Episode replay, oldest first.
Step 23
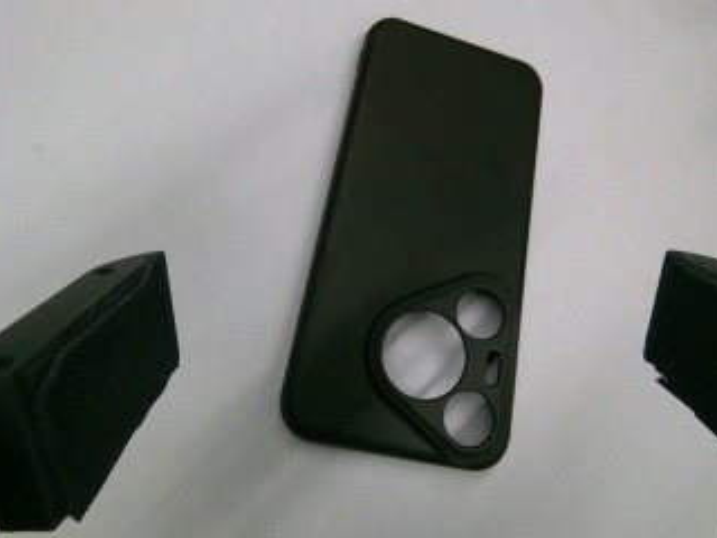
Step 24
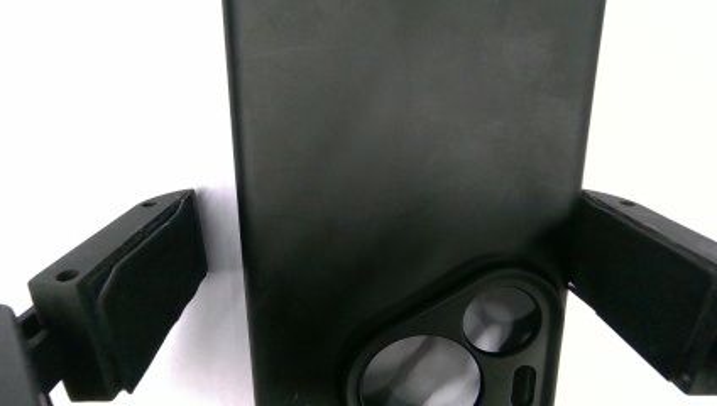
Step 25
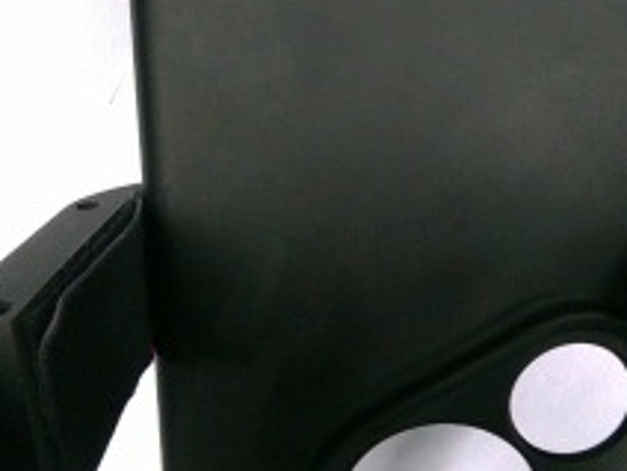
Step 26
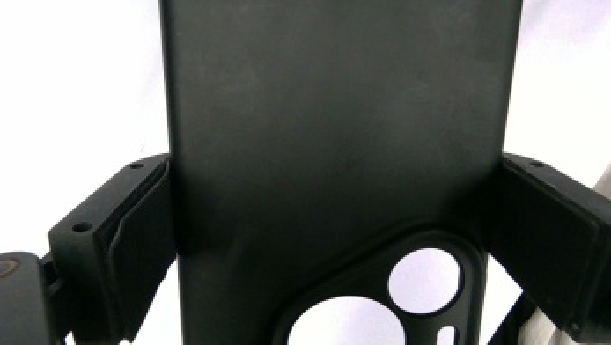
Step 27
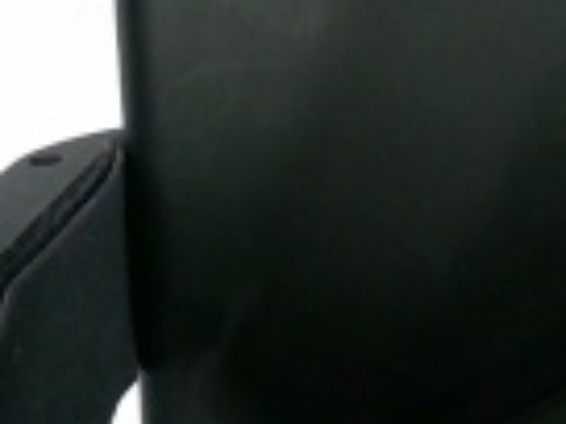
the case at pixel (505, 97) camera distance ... 7.6 cm
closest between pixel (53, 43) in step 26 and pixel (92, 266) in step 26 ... Pixel (92, 266) in step 26
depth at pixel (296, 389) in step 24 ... 8.4 cm
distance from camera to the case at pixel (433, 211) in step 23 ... 17.8 cm
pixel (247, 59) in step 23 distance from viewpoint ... 19.0 cm
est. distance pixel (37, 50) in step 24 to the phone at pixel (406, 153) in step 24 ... 8.7 cm
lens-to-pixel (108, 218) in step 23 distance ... 16.5 cm
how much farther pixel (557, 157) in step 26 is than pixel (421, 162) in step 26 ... 10.3 cm
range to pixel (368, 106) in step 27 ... 7.8 cm
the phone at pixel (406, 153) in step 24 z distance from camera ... 7.1 cm
